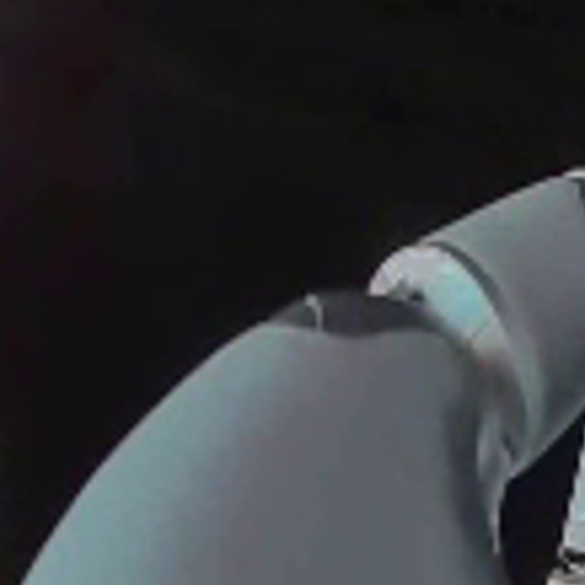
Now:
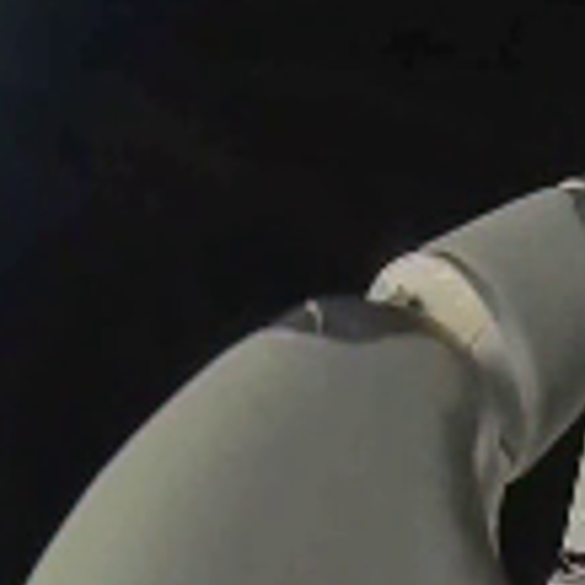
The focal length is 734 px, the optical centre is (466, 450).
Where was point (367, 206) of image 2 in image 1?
[387, 161]
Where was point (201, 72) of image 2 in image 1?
[222, 24]
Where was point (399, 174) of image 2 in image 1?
[421, 132]
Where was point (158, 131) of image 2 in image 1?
[179, 82]
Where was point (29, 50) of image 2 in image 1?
out of view
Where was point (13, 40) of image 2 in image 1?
out of view
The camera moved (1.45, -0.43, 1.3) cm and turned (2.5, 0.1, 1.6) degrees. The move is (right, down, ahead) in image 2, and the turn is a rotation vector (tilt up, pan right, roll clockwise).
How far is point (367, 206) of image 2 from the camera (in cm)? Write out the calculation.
In image 1: (387, 161)
Lens distortion: too large to triangulate
Estimated depth ≈ 77.2 cm
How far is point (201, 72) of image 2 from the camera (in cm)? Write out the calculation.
In image 1: (222, 24)
Lens distortion: too large to triangulate
Estimated depth ≈ 88.5 cm
